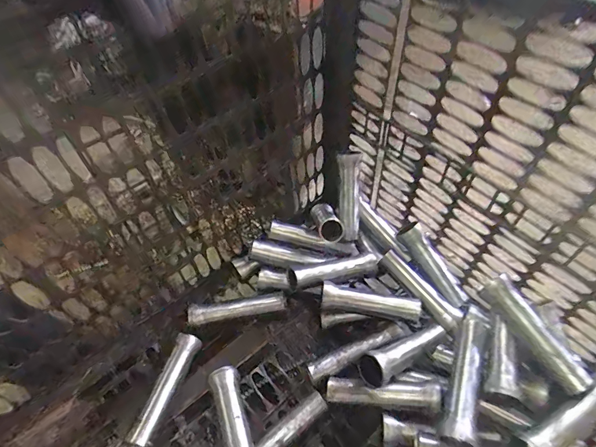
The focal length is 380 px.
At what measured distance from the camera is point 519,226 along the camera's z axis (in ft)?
1.92

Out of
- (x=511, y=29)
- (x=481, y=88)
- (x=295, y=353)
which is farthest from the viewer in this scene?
(x=295, y=353)

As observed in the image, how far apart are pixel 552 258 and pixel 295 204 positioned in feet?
1.76

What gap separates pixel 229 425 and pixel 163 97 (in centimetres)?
51.1

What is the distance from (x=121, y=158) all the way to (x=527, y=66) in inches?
21.28

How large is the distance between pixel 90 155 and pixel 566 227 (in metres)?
0.66

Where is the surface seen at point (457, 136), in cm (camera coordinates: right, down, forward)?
(24.9, -13.5, 58.2)

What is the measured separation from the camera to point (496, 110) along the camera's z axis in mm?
510

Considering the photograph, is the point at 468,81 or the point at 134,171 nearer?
the point at 468,81

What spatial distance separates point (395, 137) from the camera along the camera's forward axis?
68.7cm

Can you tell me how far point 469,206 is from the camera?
64.3 cm

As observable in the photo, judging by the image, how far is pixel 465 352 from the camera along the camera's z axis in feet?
1.98

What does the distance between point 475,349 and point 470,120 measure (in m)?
0.36

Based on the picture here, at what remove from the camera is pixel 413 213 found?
2.514 ft

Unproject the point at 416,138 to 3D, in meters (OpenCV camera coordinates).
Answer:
(0.206, -0.147, 0.648)

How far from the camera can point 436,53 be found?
53.7cm

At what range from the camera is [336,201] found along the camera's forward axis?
922mm

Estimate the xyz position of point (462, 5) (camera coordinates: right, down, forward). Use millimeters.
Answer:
(214, -283, 483)

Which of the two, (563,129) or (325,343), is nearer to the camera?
(563,129)

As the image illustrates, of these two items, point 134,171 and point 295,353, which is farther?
point 295,353

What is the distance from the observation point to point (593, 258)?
1.686ft

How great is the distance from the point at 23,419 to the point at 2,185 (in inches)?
17.47

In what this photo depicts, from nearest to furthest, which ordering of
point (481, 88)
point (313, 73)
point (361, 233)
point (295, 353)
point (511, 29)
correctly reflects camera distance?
point (511, 29), point (481, 88), point (313, 73), point (295, 353), point (361, 233)
